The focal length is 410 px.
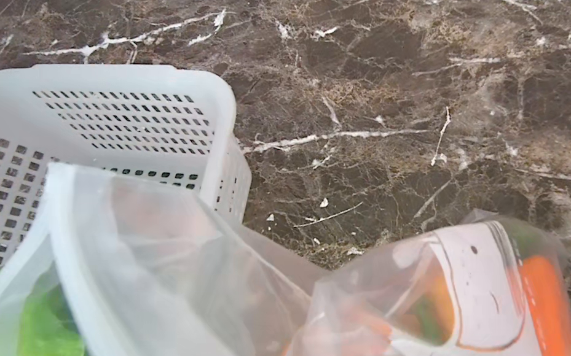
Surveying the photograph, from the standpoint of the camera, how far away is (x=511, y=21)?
35.4 cm

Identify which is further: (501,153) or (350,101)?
(350,101)

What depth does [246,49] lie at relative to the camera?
47.6 centimetres

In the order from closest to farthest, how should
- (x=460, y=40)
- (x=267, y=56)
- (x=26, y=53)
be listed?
(x=460, y=40) → (x=267, y=56) → (x=26, y=53)

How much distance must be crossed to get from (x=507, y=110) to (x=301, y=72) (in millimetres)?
210

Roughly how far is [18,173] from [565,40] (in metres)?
0.52

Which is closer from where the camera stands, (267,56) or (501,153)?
(501,153)

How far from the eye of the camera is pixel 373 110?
0.39m

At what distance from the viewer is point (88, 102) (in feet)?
1.37

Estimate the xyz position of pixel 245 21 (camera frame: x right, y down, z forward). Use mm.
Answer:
(-39, -166, 490)

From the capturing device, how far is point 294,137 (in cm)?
41.6

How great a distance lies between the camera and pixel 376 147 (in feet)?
1.23

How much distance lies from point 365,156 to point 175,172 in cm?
19.4

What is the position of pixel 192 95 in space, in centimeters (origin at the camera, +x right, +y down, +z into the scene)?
(-6.8, -6.1, 35.4)

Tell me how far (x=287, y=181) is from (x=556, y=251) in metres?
0.24

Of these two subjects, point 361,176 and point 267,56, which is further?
point 267,56

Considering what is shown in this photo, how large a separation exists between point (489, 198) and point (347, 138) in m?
0.14

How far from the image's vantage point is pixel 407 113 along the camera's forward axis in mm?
372

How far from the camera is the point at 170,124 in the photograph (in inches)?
15.94

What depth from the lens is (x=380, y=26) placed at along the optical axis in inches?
16.28

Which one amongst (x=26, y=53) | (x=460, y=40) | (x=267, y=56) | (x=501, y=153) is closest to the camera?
(x=501, y=153)

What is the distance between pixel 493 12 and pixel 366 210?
22.1 cm

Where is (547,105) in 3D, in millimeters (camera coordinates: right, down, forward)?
(228, -60, 317)
